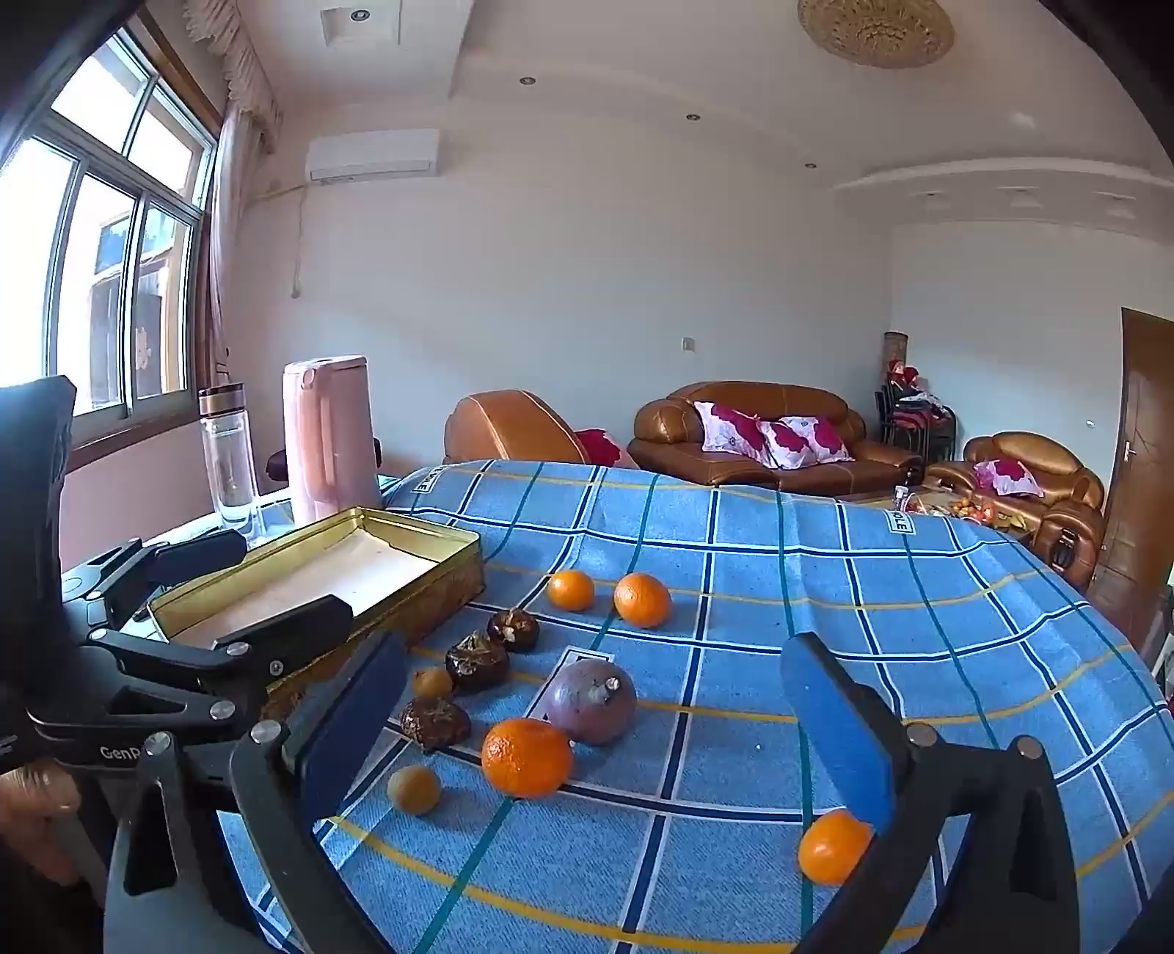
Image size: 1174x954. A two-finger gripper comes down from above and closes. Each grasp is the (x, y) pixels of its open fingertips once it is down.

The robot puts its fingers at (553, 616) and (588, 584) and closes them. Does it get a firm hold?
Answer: Yes

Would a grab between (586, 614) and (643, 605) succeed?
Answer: No

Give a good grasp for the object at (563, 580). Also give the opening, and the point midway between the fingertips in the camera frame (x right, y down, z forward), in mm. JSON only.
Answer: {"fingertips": [[544, 605], [599, 595]], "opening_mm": 50, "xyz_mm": [-18, 82, 384]}

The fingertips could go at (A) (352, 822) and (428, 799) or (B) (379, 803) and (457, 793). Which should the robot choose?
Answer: B

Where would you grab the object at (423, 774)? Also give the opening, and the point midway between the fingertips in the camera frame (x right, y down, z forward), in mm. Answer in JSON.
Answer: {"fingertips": [[387, 765], [454, 834]], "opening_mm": 61, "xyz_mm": [-90, 151, 183]}

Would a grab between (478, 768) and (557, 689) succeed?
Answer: No

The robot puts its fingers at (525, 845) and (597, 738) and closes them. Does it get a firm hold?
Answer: No

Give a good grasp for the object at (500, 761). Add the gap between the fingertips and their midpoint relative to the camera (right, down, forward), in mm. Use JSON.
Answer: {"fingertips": [[478, 818], [571, 729]], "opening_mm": 80, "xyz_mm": [-34, 140, 205]}

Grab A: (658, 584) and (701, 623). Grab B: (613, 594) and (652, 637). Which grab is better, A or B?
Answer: B

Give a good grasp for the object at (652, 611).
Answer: [[599, 619], [685, 609]]

